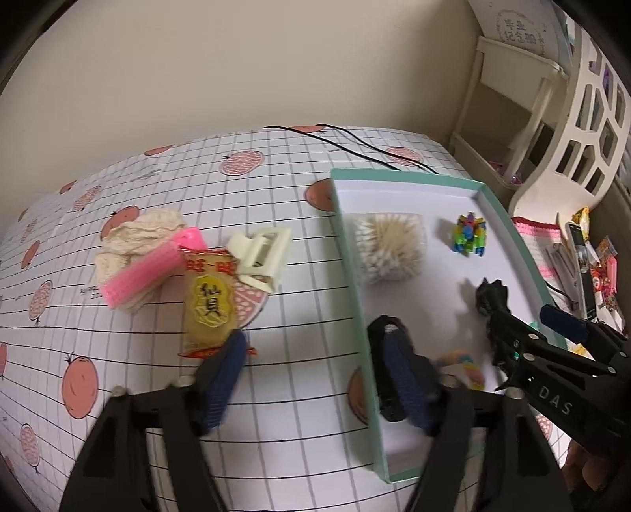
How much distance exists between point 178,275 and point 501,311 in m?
0.276

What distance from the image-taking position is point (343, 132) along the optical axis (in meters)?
0.386

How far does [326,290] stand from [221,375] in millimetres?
139

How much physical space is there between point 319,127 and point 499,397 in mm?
462

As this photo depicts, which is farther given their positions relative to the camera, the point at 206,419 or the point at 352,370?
the point at 352,370

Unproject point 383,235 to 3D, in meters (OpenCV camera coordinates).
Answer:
(0.060, -0.031, 0.206)

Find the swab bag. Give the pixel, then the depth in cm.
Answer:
[389, 249], 19.5 cm

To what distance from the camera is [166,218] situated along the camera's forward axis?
217 mm

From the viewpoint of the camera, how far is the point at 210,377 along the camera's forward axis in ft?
0.236

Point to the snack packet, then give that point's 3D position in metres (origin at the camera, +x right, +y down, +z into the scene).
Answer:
(211, 299), at (-0.073, 0.020, 0.161)

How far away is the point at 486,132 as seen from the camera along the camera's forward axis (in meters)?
0.426

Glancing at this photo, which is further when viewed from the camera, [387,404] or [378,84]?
[378,84]

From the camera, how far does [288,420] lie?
14.5 cm

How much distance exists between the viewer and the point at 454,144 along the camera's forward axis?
46.1 cm

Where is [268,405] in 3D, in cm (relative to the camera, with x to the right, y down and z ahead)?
(-3.3, 9.5, 15.0)

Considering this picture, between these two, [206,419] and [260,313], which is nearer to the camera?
[206,419]

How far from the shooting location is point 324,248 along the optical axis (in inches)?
9.15

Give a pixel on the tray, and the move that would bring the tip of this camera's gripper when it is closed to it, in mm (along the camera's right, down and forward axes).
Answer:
(357, 275), offset (34, -31, 59)

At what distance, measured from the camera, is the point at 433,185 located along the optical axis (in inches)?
10.93

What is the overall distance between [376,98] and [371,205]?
12.14 inches
